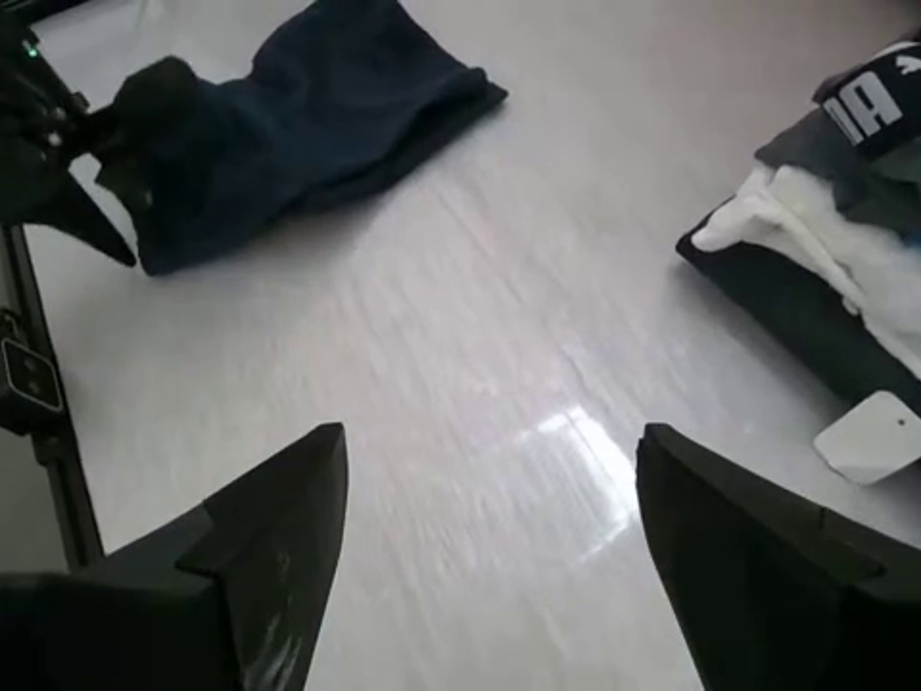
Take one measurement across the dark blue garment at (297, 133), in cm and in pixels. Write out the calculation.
Actual size ≈ 29.8 cm
Edge pixels: (139, 248), (430, 38)
Apparent size = √((430 − 139)² + (248 − 38)²) = 359 px
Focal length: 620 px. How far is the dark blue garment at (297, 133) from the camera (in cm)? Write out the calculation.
Distance = focal length × actual size / apparent size = 620 × 29.8 / 359 = 51.5 cm
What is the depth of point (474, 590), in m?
0.324
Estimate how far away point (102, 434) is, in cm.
40.8
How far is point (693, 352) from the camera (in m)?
0.378
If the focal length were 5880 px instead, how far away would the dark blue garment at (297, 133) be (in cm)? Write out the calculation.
Distance = focal length × actual size / apparent size = 5880 × 29.8 / 359 = 488.1 cm
